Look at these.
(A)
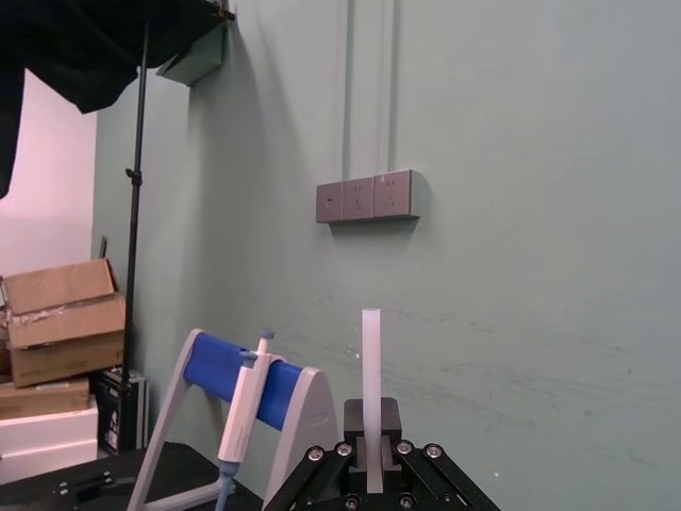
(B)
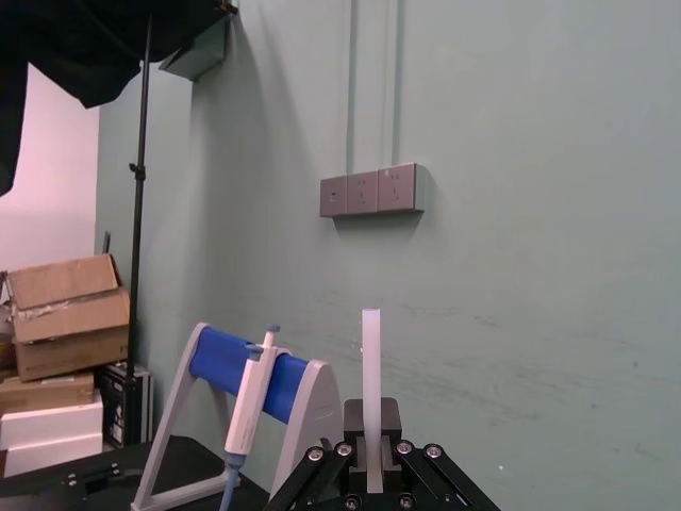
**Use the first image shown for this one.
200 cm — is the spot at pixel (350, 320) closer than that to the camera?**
yes

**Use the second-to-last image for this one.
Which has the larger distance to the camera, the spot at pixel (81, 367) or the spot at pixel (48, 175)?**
The spot at pixel (48, 175) is the farther one.

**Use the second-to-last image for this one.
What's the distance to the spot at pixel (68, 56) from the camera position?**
Depth: 104.6 cm.

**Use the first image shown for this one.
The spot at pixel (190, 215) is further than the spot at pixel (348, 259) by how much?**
It's 56.5 cm deeper.

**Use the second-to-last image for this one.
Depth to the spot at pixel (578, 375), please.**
Its depth is about 59.8 cm.

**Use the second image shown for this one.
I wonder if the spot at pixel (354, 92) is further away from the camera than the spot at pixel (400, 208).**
yes

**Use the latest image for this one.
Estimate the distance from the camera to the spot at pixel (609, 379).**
The camera is 57.4 cm from the spot at pixel (609, 379).

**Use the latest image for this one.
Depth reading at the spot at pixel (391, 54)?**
Roughly 87.0 cm.

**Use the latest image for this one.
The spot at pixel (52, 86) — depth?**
About 224.7 cm.

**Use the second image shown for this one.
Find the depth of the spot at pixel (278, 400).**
Around 47.3 cm.

